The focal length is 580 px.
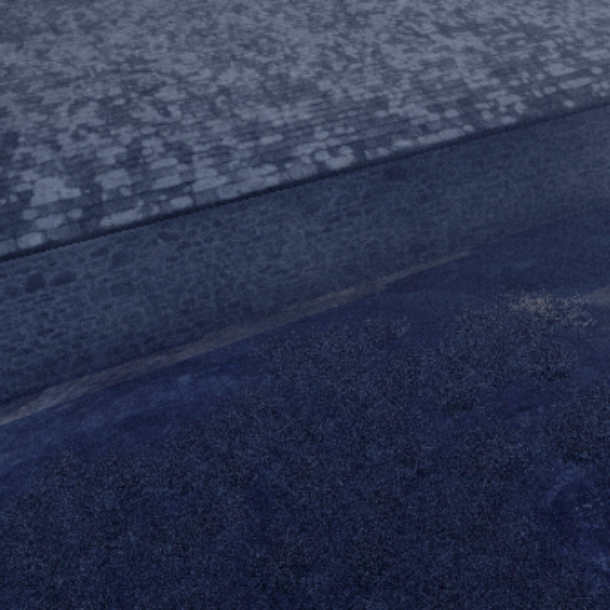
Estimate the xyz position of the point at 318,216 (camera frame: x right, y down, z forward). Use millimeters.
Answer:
(298, -2077, 13386)

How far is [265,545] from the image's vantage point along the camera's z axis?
6.17m

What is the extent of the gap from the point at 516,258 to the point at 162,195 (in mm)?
8260

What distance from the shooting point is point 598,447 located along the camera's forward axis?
6836 mm

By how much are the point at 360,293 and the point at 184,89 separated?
6.52 meters

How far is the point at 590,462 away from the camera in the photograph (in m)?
6.38

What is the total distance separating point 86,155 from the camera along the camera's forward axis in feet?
40.7

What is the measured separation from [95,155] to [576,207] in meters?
12.7

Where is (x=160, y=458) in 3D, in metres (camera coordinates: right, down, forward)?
(-2.00, 2.09, 8.09)

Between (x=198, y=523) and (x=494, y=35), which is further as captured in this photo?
(x=494, y=35)

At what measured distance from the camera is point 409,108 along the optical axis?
568 inches

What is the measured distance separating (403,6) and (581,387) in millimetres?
13482

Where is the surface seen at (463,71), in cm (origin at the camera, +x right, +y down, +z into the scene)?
(425, -631, 1541)

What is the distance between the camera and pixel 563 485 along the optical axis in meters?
6.60

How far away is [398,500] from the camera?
643cm

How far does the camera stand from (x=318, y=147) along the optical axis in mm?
13346

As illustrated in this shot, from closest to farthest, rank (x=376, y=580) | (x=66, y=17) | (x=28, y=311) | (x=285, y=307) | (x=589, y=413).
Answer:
(x=376, y=580) < (x=589, y=413) < (x=28, y=311) < (x=285, y=307) < (x=66, y=17)

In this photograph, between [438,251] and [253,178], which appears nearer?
[253,178]

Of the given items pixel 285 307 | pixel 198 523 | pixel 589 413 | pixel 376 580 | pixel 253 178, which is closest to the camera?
pixel 376 580

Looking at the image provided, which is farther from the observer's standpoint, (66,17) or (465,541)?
(66,17)

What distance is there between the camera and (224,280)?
12.9 meters

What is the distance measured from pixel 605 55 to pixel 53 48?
49.7ft

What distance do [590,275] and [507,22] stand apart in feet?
30.3
